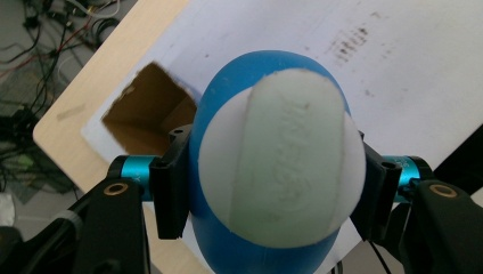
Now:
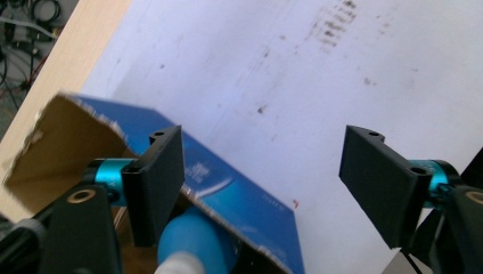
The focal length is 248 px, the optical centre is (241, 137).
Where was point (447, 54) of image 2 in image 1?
[431, 81]
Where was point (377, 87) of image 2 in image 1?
[374, 98]
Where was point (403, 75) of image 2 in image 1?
[396, 93]
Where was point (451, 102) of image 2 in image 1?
[429, 118]
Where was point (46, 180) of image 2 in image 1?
[121, 125]
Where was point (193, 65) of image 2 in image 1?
[232, 59]
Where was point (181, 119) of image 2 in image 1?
hidden
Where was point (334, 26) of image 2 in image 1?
[348, 46]
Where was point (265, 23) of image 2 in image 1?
[295, 35]
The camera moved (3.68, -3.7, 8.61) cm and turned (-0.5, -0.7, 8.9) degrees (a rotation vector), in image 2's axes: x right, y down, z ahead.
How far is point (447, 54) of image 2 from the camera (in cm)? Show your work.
Same point in image 1: (431, 81)
Lens distortion: small
Without the rotation = (431, 81) rotated by (0.5, 0.7, -8.9) degrees = (425, 49)
Disparity in x = 425 - 447 = -22 px
Pixels from centre = 425 - 241 = 184 px
Depth = (focal length * move right - pixels from centre * move ahead) / disparity = (248 * 3.68 - 184 * 8.61) / (-22) = (912.64 - 1584.24) / (-22) = -671.6 / (-22) = 30.5 cm
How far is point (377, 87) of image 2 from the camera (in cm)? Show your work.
Same point in image 1: (374, 98)
Lens distortion: small
Without the rotation = (374, 98) rotated by (0.5, 0.7, -8.9) degrees = (370, 75)
Disparity in y = 75 - 87 = -12 px
Pixels from centre = 75 - 137 = -62 px
Depth = (focal length * move down - pixels from centre * move ahead) / disparity = (248 * (-3.7) - (-62) * 8.61) / (-12) = (-917.6 - (-533.82)) / (-12) = -383.78 / (-12) = 32.0 cm
